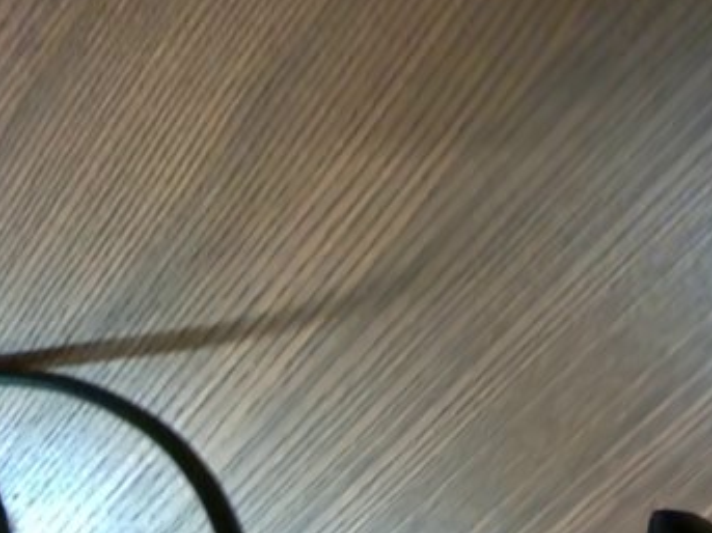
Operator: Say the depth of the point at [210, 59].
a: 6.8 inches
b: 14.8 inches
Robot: a
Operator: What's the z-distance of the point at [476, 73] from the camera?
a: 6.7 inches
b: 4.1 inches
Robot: a
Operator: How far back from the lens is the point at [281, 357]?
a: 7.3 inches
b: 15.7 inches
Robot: a
